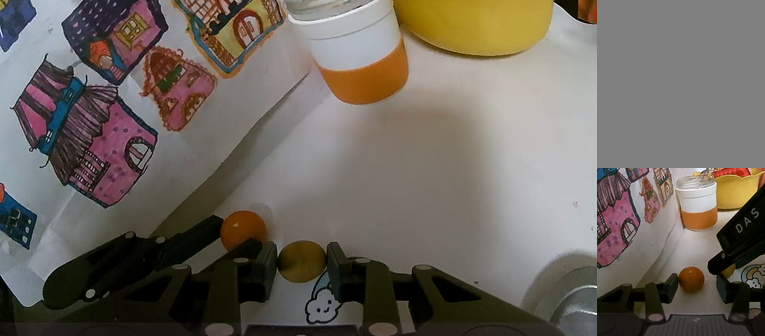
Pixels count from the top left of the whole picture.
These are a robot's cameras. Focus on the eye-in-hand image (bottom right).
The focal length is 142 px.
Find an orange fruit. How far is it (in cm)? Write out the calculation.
Location: (691, 279)
Edges: (691, 266), (691, 293)
Span in the image = 293 - 266 = 27 px
Real span ≈ 3.3 cm
Distance = focal length × real span / span in the image = 142 × 3.3 / 27 = 17.4 cm
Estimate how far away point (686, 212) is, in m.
0.280
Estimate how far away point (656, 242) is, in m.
0.180
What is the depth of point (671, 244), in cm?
25.1
